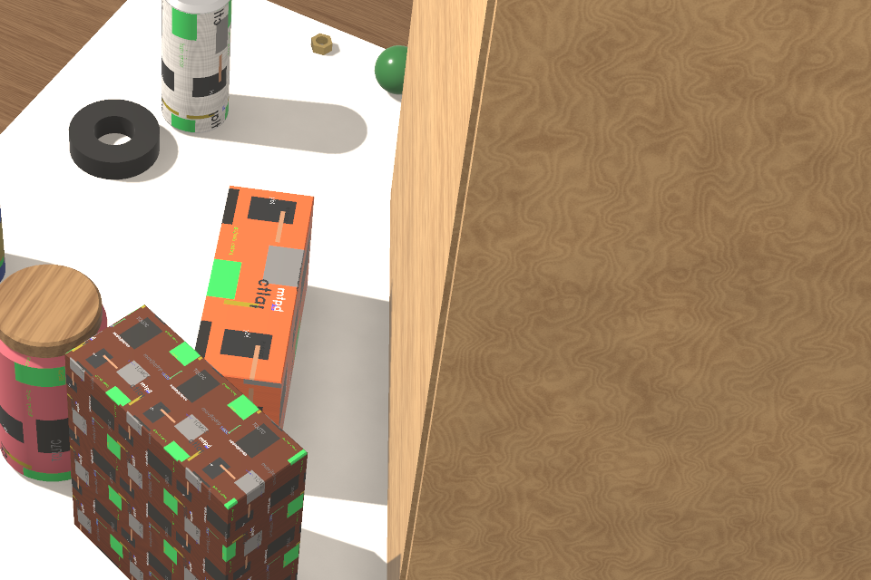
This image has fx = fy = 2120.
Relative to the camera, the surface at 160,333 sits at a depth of 1.31 metres.
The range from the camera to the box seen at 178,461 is 1.25 metres.
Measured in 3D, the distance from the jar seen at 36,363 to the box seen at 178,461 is 0.15 metres.
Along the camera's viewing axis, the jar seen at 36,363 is 1.35 metres out.
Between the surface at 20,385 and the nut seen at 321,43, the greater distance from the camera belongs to the nut seen at 321,43.
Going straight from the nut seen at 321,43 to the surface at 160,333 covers 0.52 metres.
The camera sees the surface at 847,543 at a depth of 1.26 metres.
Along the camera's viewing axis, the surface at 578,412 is 1.16 metres out.
